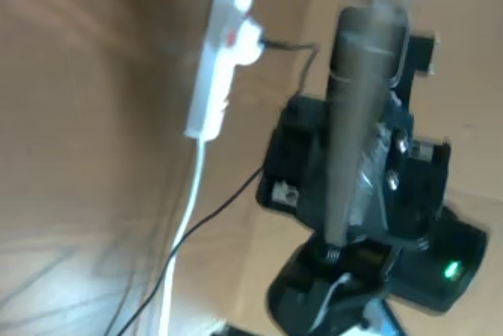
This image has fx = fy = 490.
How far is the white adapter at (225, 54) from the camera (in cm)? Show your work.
Real span ≈ 6.4 cm
Endpoints: (203, 49), (255, 61)
Apparent span = √((255 − 203)² + (61 − 49)²) = 53 px
Depth = focal length × real span ÷ apparent span = 490 × 6.4 ÷ 53 = 59.2 cm
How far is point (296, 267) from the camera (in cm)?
36.8
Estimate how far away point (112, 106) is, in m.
0.457
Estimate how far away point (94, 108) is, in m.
0.432
